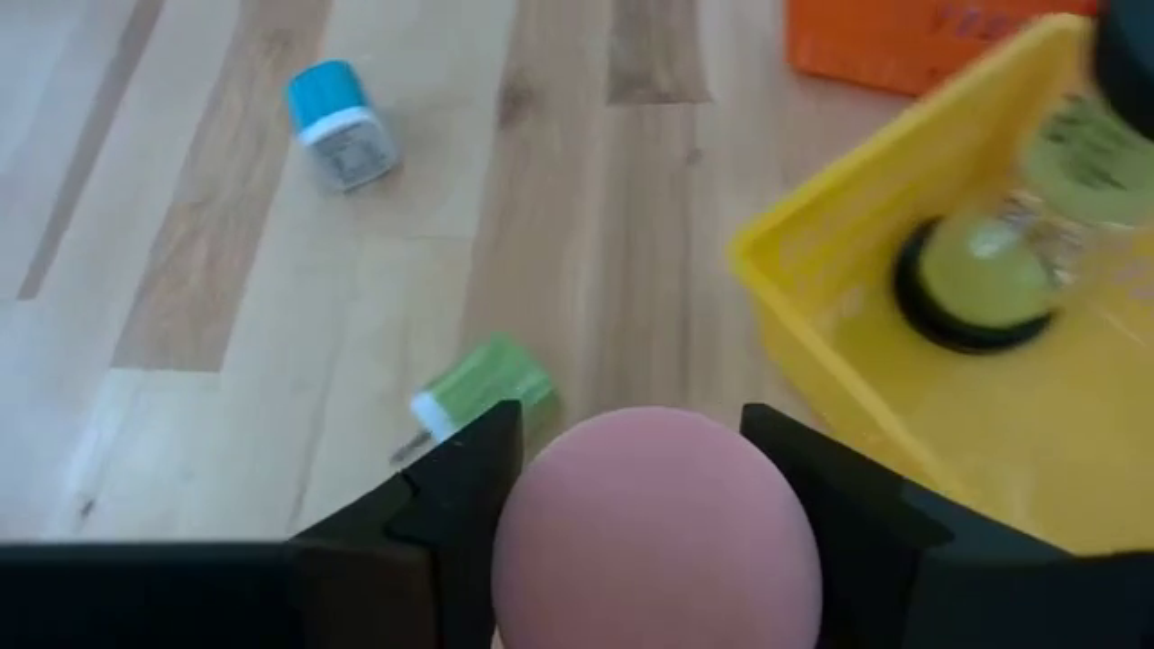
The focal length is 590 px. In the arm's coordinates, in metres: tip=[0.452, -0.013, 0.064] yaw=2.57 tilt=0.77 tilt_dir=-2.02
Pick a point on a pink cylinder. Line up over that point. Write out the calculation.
Pink cylinder: at (657, 523)
Spot straight below the gripper: (635, 429)
Gap right in the picture ~ 0.004 m
Gap up in the picture ~ -0.019 m
Picture right, in the arm's axes = (cos(yaw), sin(yaw)) = (cos(2.57), sin(2.57)) = (-0.841, 0.541)
Picture up, in the arm's axes = (-sin(yaw), cos(yaw)) = (-0.541, -0.841)
Move = gap right * picture right + gap up * picture up = 0.004 * (-0.841, 0.541) + (-0.019) * (-0.541, -0.841) = (0.007, 0.018) m
Goal = tip + move = (0.452, -0.013) + (0.007, 0.018) = (0.459, 0.005) m
Distance to move = sqrt(0.007**2 + 0.018**2) = 0.019 m
Lined up to begin with (within 0.02 m)? 0.019 < 0.02, so yes
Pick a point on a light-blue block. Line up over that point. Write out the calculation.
Light-blue block: at (338, 125)
Spot straight below the gripper: (635, 429)
Gap right in the picture ~ -0.100 m
Gap up in the picture ~ 0.120 m
Picture right, in the arm's axes = (cos(yaw), sin(yaw)) = (cos(2.57), sin(2.57)) = (-0.841, 0.541)
Picture up, in the arm's axes = (-sin(yaw), cos(yaw)) = (-0.541, -0.841)
Move = gap right * picture right + gap up * picture up = -0.100 * (-0.841, 0.541) + 0.120 * (-0.541, -0.841) = (0.019, -0.155) m
Goal = tip + move = (0.452, -0.013) + (0.019, -0.155) = (0.471, -0.168) m
Distance to move = sqrt(0.019**2 + (-0.155)**2) = 0.156 m
Lined up to begin with (within 0.02 m)? 0.156 >= 0.02, so no
